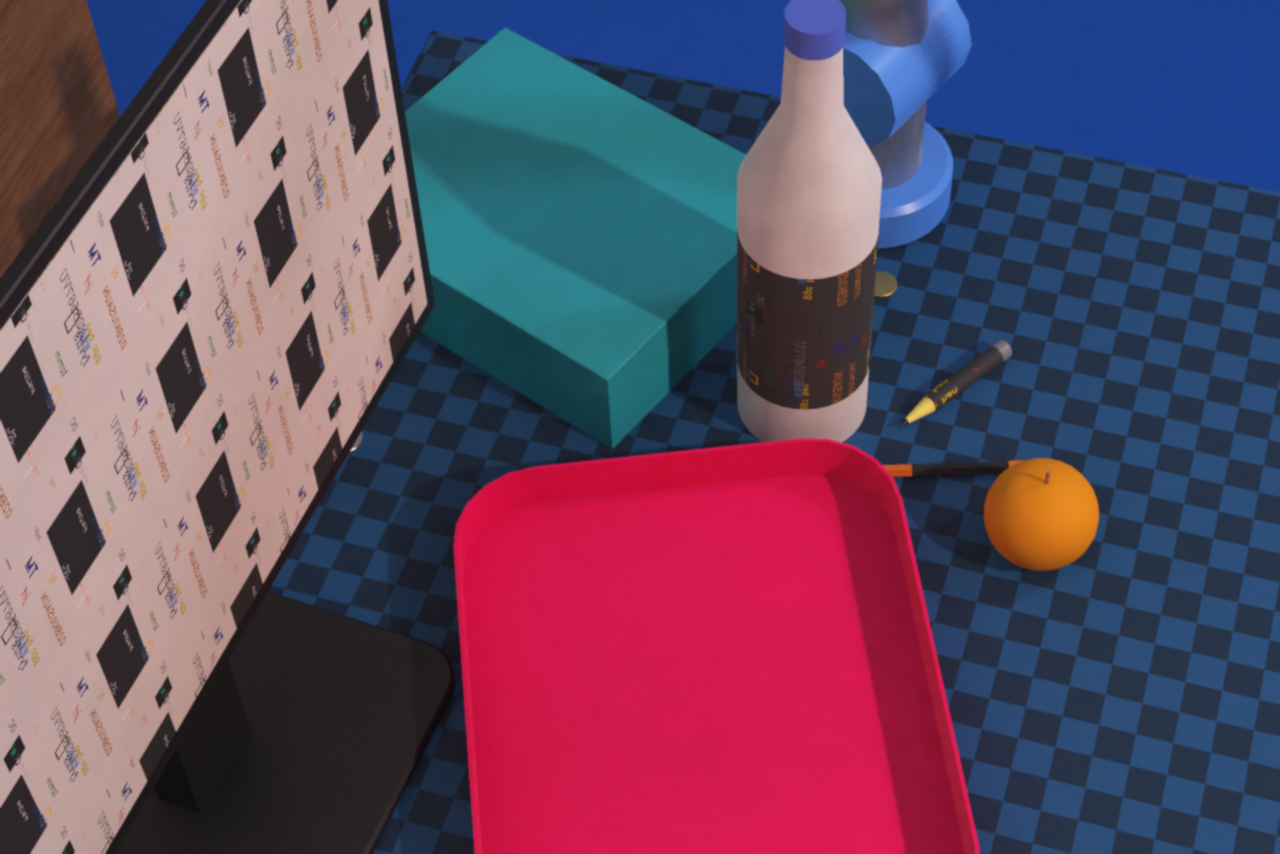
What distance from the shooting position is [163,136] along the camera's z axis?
36.65 inches

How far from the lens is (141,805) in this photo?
108.8cm

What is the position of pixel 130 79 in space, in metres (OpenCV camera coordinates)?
(-0.629, -0.429, 2.834)

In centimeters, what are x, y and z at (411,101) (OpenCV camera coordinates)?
(-15.2, -21.6, 152.2)

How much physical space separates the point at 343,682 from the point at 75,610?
0.280 metres

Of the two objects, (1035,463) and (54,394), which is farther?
(1035,463)

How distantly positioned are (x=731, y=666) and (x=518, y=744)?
12.3 centimetres

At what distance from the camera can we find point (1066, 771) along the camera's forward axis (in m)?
1.194

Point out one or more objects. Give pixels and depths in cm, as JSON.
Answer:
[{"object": "pencil", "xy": [949, 468], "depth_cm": 131.0}, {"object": "bottle", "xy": [807, 247], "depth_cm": 119.3}]

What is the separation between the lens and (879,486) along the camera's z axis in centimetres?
129.0

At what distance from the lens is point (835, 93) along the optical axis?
114.4cm

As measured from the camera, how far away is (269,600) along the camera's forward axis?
1266mm

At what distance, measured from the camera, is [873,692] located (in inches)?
48.21

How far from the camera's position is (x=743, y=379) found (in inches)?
51.72

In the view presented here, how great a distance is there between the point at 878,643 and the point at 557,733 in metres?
0.181

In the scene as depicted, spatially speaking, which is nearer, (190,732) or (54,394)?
(54,394)

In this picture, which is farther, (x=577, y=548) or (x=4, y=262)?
(x=4, y=262)

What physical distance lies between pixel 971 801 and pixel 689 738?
0.493ft
